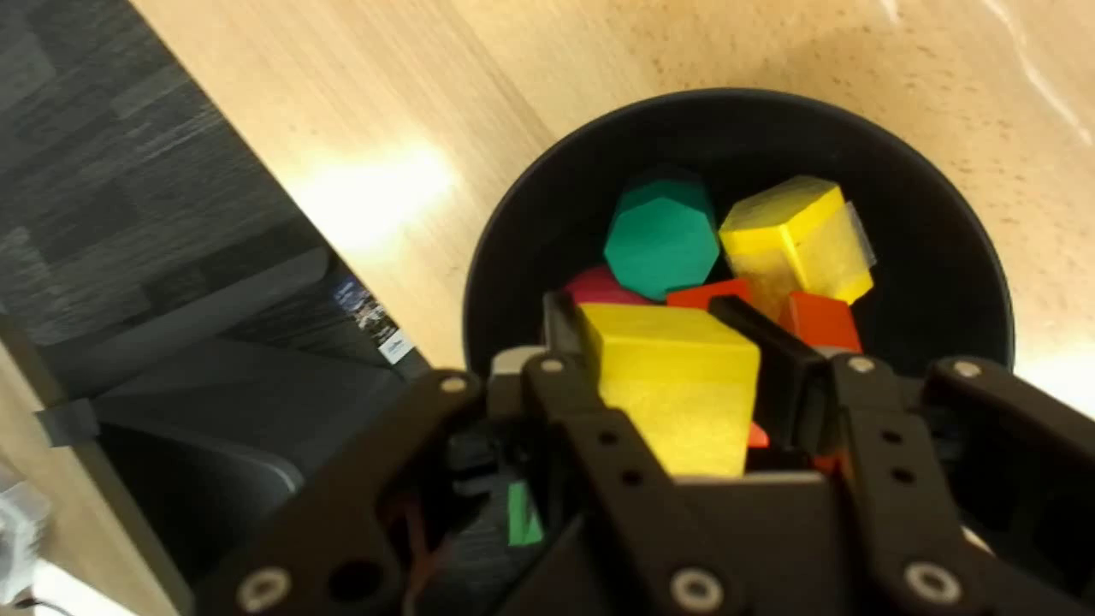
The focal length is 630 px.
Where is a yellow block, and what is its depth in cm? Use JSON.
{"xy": [677, 394], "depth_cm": 14.4}
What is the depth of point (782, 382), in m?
0.127
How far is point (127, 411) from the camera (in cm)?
120.6
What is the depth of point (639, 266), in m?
0.229
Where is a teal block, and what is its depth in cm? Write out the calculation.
Pixel: (663, 248)
Edge pixels: (637, 178), (680, 289)
Size in the image = √((680 − 637)² + (289 − 178)²) = 119 px
Actual size ≈ 4.5 cm
Distance = focal length × actual size / size in the image = 630 × 4.5 / 119 = 23.8 cm
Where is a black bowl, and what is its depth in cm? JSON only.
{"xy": [744, 105], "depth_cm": 18.0}
